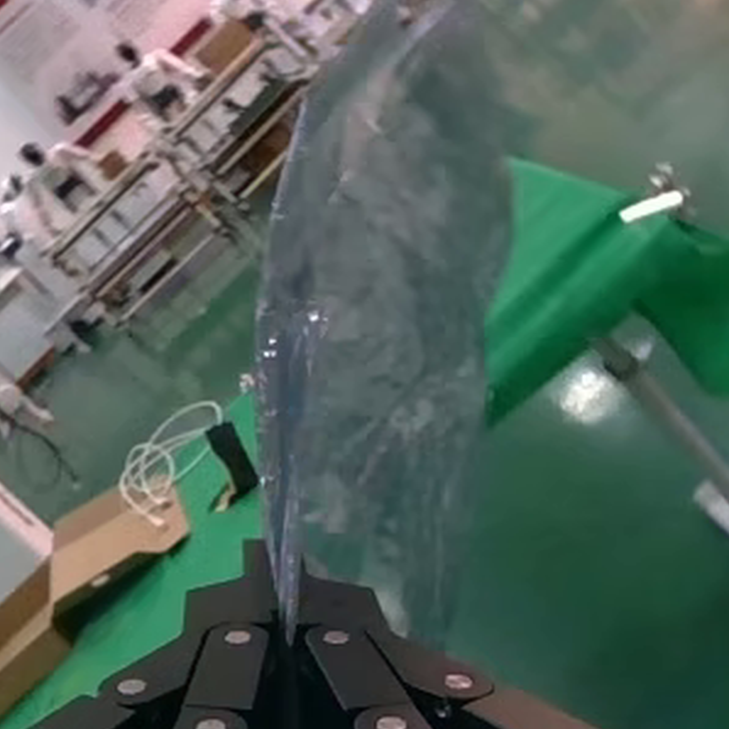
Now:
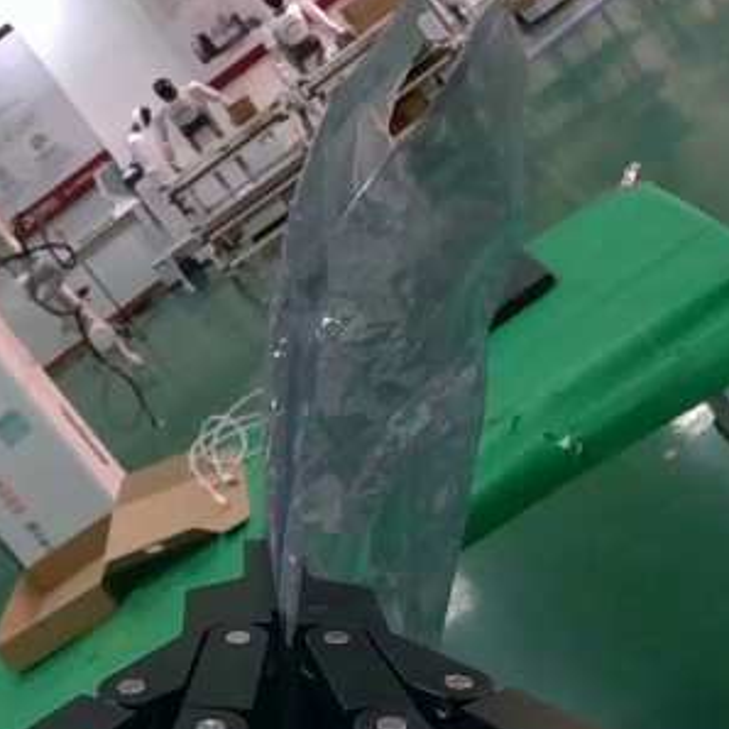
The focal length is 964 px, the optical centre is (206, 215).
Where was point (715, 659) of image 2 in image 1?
[640, 595]
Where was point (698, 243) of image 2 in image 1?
[562, 199]
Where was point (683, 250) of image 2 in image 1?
[552, 207]
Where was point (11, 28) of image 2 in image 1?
out of view
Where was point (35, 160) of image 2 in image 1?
out of view
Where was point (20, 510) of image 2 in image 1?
out of view
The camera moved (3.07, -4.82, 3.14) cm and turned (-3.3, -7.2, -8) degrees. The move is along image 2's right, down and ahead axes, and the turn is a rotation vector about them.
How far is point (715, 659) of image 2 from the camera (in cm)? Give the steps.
Match in image 1: (640, 595)
Lens distortion: too large to triangulate
Depth ≈ 154.1 cm
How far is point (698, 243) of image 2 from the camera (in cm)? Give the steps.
Match in image 1: (562, 199)
Lens distortion: small
Corrected for the turn = (562, 199) rotated by (3.3, 7.2, 8) degrees = (710, 202)
Shift in y = 202 - 243 = -41 px
Pixels from centre = 202 - 215 = -13 px
Depth = (focal length * move down - pixels from centre * move ahead) / shift = (964 * (-4.82) - (-13) * 3.14) / (-41) = (-4646.48 - (-40.82)) / (-41) = -4605.66 / (-41) = 112.3 cm
